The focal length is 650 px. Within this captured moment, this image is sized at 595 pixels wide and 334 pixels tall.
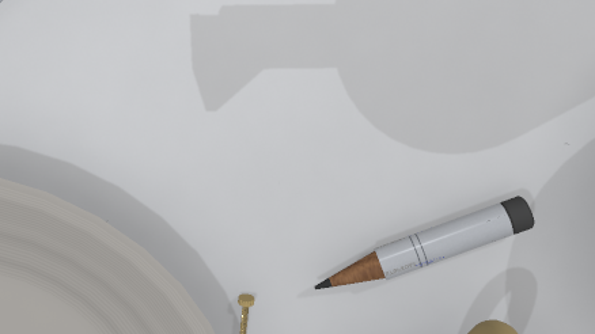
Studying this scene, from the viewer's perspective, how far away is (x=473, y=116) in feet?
0.878

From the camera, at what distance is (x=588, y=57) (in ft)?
0.865

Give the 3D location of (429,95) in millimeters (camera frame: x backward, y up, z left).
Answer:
(-264, 29, -53)

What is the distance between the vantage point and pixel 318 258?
282 millimetres

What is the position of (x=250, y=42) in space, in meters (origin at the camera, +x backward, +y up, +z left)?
(-0.252, 0.048, 0.018)

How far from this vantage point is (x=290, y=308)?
28.9cm

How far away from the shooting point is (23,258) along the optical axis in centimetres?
26.4

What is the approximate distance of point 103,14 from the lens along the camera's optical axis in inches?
9.66

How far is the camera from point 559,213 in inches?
11.16

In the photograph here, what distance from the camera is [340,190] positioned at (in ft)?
0.898
